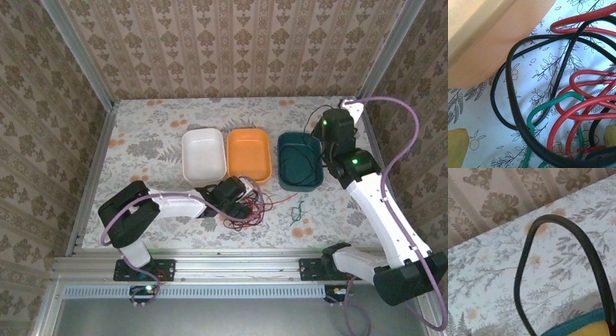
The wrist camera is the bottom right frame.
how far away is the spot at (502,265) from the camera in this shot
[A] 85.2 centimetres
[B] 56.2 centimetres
[B] 56.2 centimetres
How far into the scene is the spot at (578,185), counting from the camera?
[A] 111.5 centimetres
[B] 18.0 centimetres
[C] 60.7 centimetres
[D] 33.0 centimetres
[C] 60.7 centimetres
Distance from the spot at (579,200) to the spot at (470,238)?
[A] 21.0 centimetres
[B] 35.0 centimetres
[A] 21.0 centimetres
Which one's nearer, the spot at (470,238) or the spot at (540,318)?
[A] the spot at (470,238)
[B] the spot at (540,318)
[B] the spot at (540,318)
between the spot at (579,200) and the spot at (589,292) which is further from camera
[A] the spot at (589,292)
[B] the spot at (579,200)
[B] the spot at (579,200)
